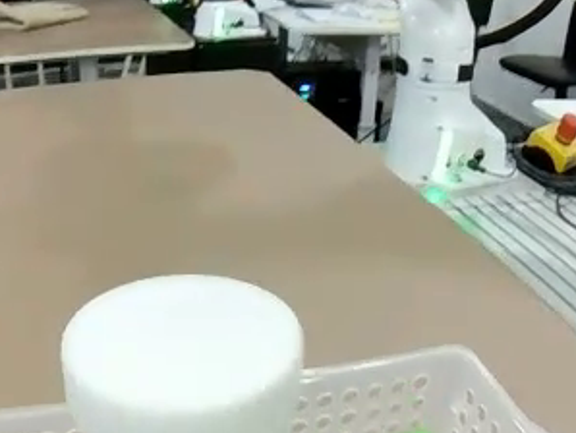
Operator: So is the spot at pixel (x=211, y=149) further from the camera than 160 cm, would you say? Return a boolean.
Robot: False
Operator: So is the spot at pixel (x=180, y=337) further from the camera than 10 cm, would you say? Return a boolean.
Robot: True
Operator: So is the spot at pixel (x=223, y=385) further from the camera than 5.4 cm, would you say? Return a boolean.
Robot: True
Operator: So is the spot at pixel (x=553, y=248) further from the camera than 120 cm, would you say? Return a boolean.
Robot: False
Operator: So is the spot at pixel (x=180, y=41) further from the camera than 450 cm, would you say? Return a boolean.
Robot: False
